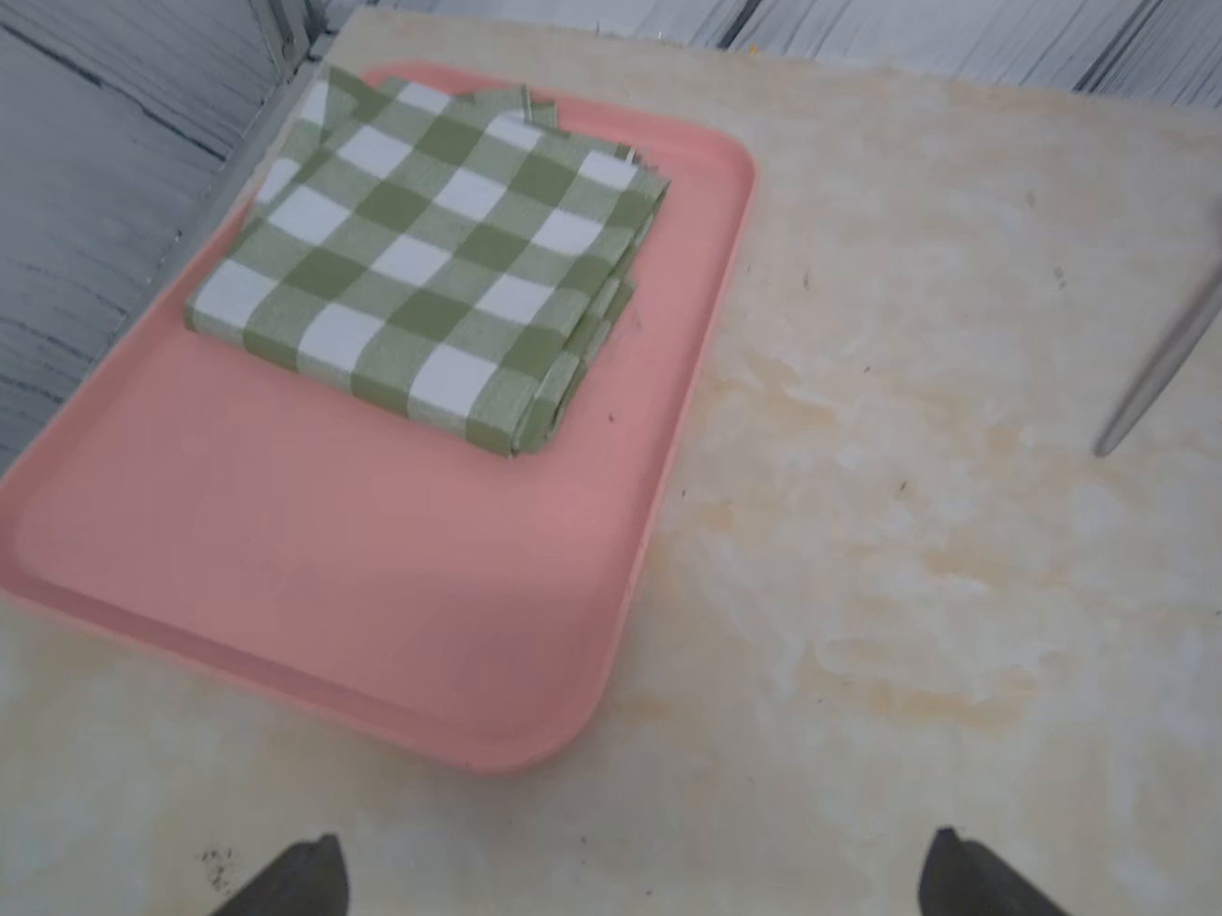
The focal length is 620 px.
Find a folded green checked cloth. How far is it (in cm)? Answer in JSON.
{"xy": [439, 258], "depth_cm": 25.5}
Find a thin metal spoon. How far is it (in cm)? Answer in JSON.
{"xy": [1161, 372], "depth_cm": 26.7}
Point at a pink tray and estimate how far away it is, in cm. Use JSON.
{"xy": [283, 547], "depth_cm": 21.2}
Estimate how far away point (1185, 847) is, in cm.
18.5
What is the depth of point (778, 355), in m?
0.262
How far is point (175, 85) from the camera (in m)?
0.343
